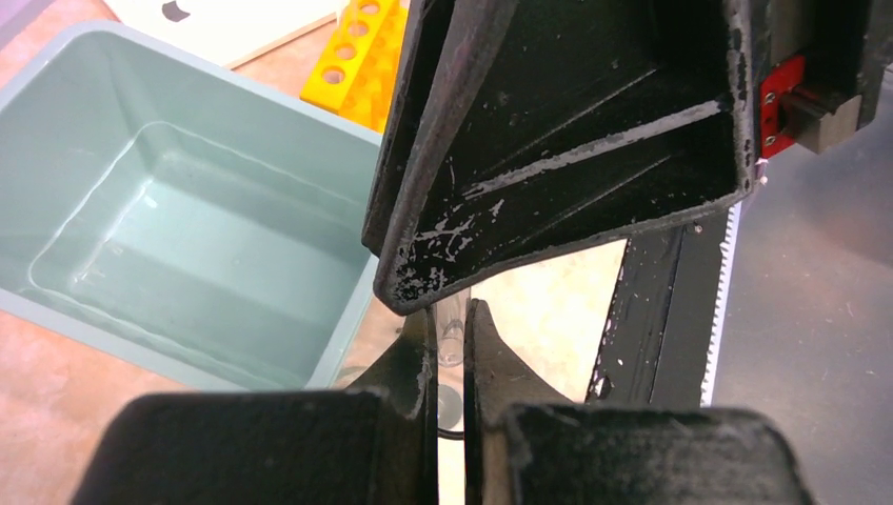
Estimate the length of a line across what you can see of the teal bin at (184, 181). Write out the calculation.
Physical span ≈ 21.4 cm
Edge pixels: (118, 357), (235, 74)
Span in pixels = √((235 − 118)² + (357 − 74)²) = 306 px
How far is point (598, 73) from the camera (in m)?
0.08
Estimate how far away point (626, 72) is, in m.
0.08
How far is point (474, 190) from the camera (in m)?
0.09
